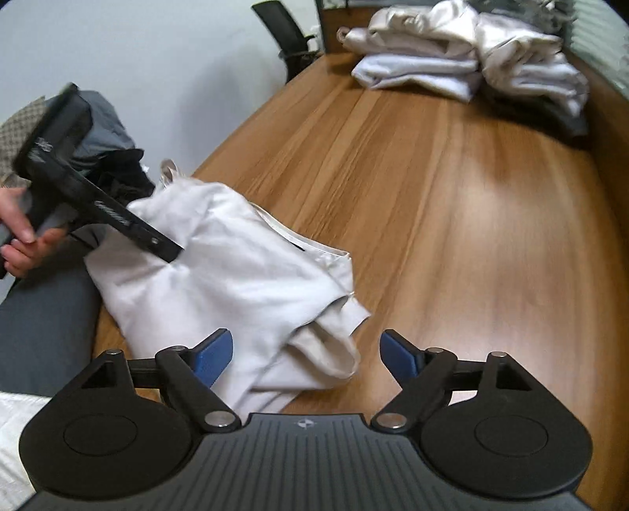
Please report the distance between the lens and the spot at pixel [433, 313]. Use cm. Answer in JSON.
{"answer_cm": 18.8}

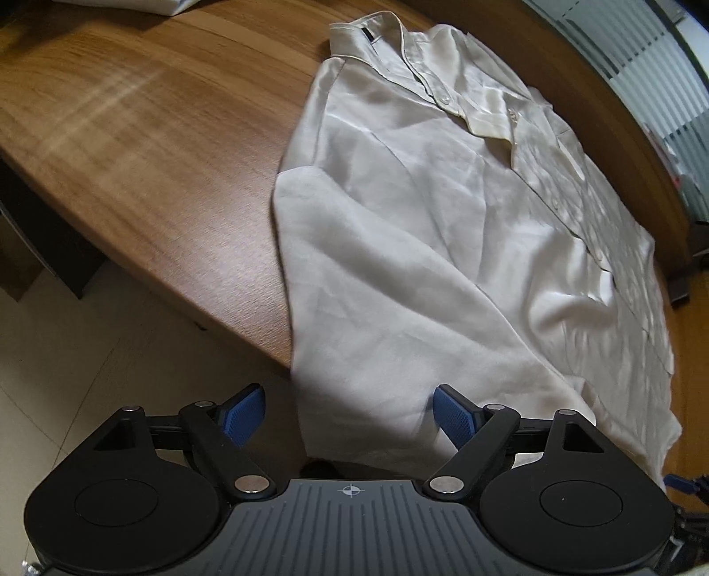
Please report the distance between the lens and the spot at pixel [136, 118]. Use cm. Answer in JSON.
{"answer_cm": 12.3}

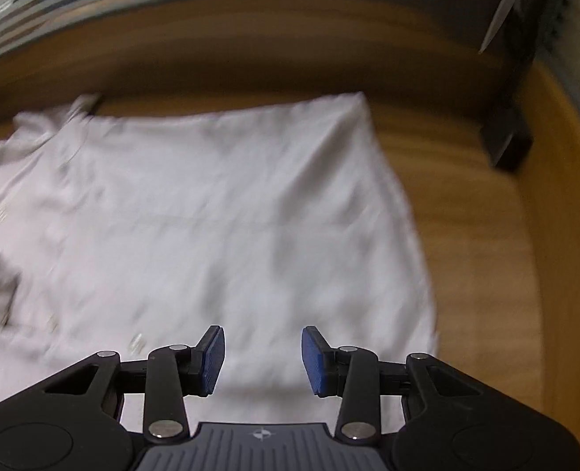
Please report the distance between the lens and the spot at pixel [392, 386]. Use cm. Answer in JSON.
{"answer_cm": 7.6}

